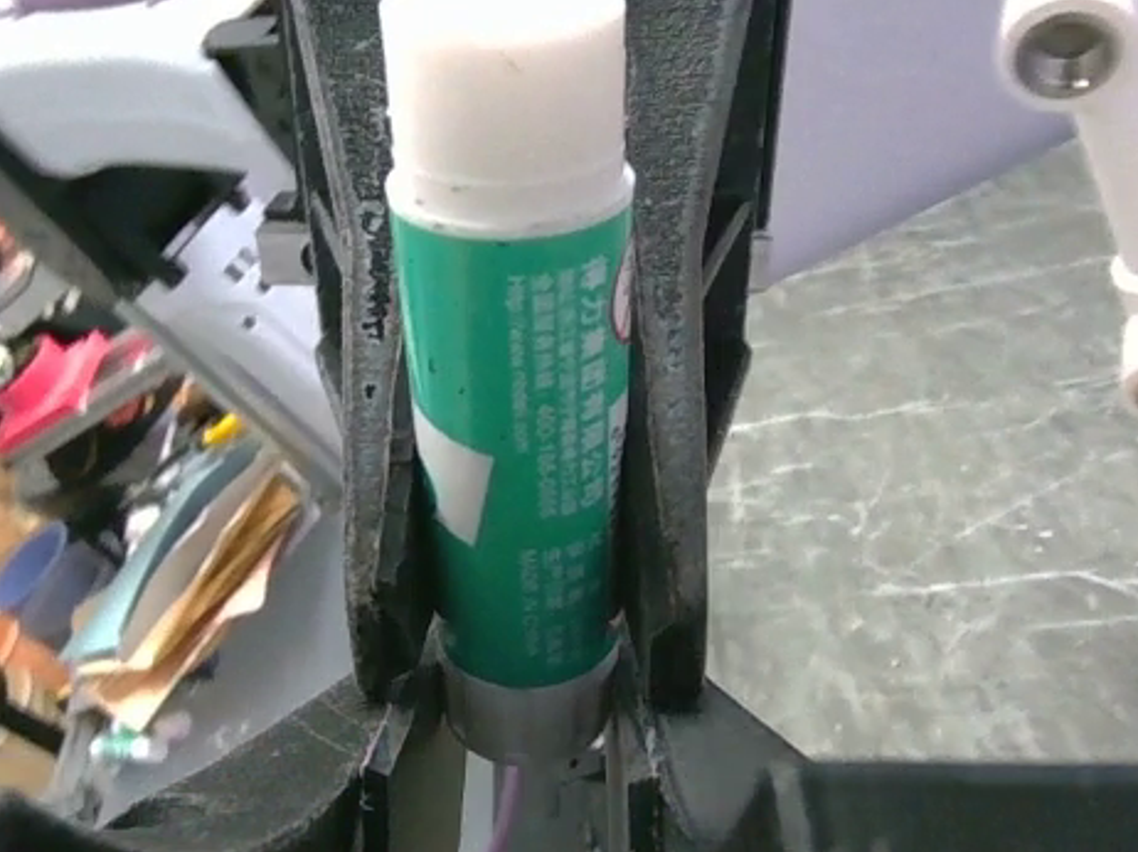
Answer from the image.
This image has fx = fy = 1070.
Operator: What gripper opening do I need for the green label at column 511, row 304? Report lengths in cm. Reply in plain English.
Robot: The estimated width of the green label at column 511, row 304 is 1.8 centimeters.
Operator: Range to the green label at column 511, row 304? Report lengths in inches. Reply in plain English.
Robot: From the viewpoint of this photo, the green label at column 511, row 304 is 3.2 inches away.
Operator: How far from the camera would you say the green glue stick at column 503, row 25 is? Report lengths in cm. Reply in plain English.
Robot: Relative to the camera, the green glue stick at column 503, row 25 sits at a depth of 7.2 centimeters.
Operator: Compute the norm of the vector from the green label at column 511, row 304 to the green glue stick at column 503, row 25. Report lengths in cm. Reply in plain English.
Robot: The actual distance between the green label at column 511, row 304 and the green glue stick at column 503, row 25 is close to 2.0 centimeters.
